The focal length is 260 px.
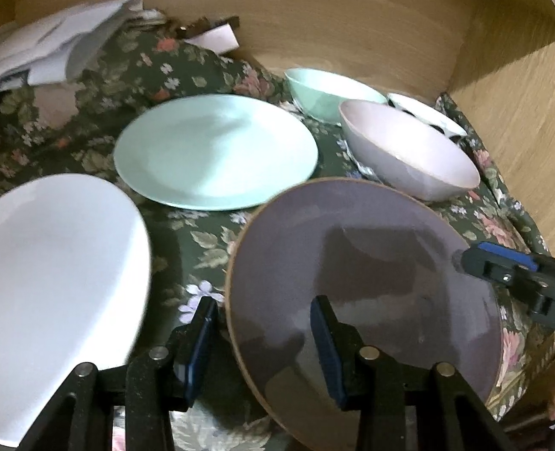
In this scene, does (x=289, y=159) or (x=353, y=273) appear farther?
(x=289, y=159)

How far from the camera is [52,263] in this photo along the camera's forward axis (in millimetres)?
125

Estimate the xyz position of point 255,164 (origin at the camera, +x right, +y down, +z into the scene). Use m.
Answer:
(-0.019, -0.054, 0.227)

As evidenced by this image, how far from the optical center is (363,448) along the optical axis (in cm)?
4.0

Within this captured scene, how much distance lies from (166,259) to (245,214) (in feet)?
0.21

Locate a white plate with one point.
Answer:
(39, 299)

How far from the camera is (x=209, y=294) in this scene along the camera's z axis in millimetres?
137

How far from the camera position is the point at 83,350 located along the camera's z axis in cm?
9.5

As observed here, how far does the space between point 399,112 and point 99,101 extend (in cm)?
33.6

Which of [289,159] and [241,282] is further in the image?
[289,159]

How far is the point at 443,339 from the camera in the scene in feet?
0.45

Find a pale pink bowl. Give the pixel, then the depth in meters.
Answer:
(407, 149), 0.276 meters

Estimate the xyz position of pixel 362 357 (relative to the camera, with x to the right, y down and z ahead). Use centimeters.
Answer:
(2.7, 4.1, 7.1)

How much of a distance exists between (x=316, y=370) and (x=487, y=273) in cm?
12.9

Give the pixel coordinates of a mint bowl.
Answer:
(326, 89)

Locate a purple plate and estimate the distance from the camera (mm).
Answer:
(364,286), 157 mm

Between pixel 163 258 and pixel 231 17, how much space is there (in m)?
0.30

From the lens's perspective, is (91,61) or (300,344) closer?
(300,344)

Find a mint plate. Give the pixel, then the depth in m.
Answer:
(215, 151), 0.230 m

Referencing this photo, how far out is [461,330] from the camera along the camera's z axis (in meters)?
0.14

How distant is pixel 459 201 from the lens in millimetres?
267

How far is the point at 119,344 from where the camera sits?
93 mm
